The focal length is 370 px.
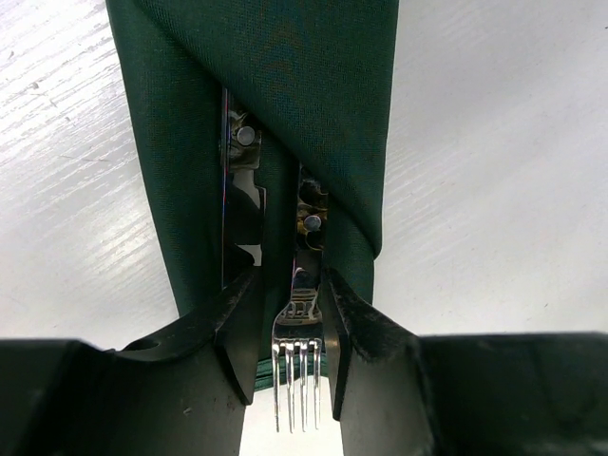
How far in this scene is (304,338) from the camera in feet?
0.486

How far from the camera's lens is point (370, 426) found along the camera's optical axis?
2.18 inches

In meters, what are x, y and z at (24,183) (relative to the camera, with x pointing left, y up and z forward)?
(0.094, 0.016, 0.122)

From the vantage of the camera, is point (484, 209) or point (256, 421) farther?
point (256, 421)

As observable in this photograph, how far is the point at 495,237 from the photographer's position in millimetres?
190

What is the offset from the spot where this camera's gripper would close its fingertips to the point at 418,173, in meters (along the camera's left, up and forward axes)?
(-0.054, 0.042, 0.009)

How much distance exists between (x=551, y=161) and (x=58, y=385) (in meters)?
0.202

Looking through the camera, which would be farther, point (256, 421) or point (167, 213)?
point (256, 421)

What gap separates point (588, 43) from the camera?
14.7cm

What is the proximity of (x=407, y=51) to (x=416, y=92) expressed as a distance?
1.5 cm

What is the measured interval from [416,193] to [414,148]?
2.1 centimetres

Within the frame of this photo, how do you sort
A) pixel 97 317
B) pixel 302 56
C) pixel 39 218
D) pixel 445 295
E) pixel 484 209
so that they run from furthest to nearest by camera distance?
1. pixel 445 295
2. pixel 484 209
3. pixel 97 317
4. pixel 39 218
5. pixel 302 56

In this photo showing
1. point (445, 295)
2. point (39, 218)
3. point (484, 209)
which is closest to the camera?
point (39, 218)

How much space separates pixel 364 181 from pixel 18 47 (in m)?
0.111

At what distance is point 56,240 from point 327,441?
208 millimetres

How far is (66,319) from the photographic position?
0.153 m

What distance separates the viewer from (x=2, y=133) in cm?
11.4

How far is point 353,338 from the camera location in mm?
77

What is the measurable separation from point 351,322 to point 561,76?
0.468 feet

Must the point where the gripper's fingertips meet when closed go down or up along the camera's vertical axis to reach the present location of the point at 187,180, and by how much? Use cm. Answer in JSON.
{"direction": "up", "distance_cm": 3.3}

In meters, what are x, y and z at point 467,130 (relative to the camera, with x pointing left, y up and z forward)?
(-0.067, 0.043, 0.154)

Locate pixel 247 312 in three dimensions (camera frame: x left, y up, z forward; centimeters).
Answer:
(1.6, -2.1, 10.1)

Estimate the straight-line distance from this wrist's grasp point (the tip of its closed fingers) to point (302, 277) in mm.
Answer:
7

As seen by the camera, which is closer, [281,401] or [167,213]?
[167,213]

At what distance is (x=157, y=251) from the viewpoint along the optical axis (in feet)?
0.483

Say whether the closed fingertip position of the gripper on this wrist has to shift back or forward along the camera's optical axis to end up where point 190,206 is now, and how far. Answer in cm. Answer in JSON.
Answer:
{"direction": "back", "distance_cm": 2.7}

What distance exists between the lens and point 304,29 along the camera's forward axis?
0.103 meters
